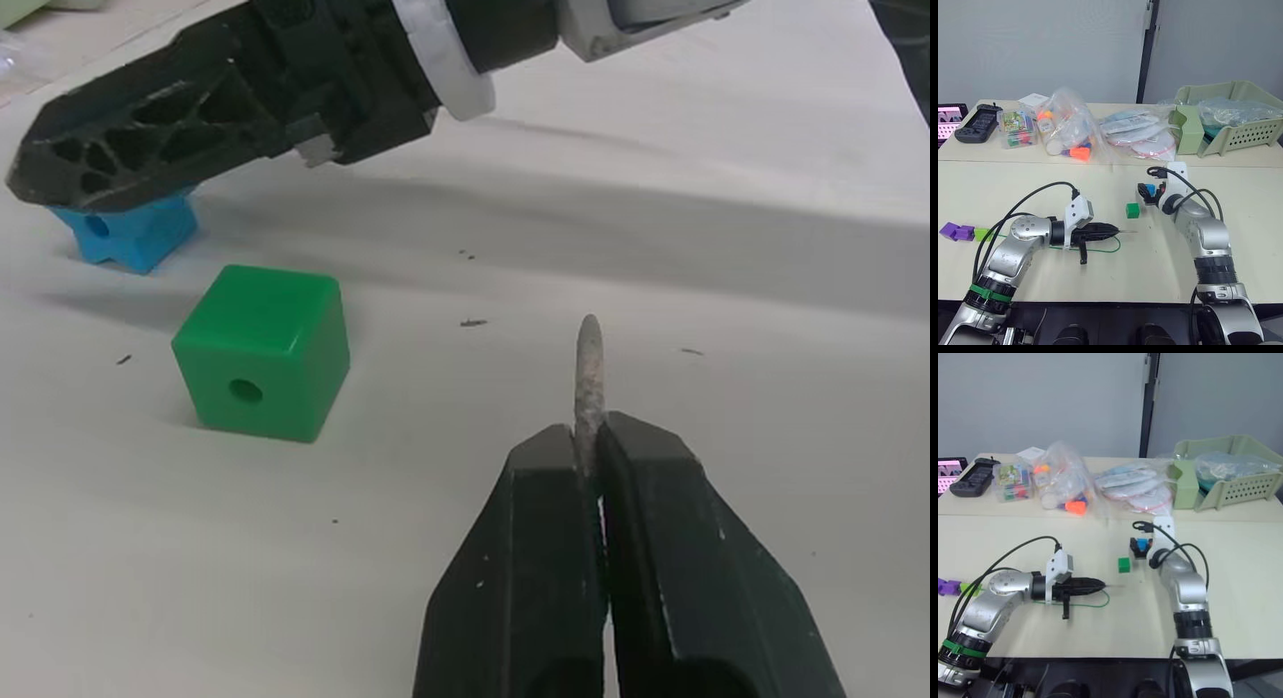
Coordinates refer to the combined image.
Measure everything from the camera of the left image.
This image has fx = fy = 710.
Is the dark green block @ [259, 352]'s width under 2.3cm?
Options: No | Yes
No
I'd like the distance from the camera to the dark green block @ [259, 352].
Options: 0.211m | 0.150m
0.150m
